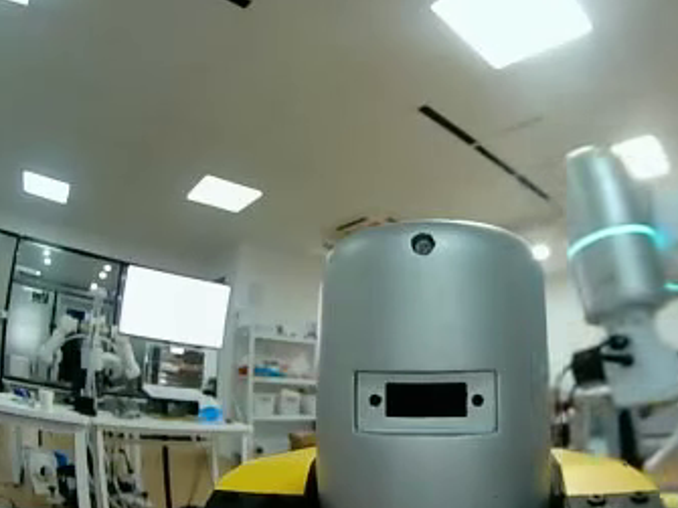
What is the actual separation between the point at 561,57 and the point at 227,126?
2250 mm

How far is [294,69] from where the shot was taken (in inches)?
93.40

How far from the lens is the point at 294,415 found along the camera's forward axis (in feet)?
15.486

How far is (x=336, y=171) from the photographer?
3519 mm

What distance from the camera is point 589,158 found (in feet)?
1.306

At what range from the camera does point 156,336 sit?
2.112 metres

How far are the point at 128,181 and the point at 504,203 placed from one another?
3.606 m

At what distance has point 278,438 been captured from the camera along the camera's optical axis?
4629 millimetres

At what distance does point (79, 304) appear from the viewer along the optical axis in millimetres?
4946

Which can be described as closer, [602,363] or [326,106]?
[602,363]

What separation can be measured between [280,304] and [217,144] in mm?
2567

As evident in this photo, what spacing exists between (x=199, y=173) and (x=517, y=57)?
2731 millimetres

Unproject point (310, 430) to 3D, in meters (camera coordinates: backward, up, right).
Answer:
(-4.846, -2.080, -0.413)

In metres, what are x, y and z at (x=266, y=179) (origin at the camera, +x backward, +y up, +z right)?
(-3.684, 0.645, -0.651)

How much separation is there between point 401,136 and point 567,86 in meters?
1.208

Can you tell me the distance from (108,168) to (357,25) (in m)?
2.718

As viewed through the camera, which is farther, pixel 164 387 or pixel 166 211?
pixel 166 211

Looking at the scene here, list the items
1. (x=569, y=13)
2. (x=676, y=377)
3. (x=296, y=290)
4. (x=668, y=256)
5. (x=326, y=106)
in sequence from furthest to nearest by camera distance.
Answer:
1. (x=296, y=290)
2. (x=326, y=106)
3. (x=569, y=13)
4. (x=668, y=256)
5. (x=676, y=377)

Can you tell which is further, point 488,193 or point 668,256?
point 488,193

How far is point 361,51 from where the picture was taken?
219.2 cm

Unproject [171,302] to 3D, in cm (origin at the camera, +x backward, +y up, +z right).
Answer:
(-219.8, -24.8, -92.3)

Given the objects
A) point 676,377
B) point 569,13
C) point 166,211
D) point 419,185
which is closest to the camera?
point 676,377

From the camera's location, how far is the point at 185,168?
3536 mm
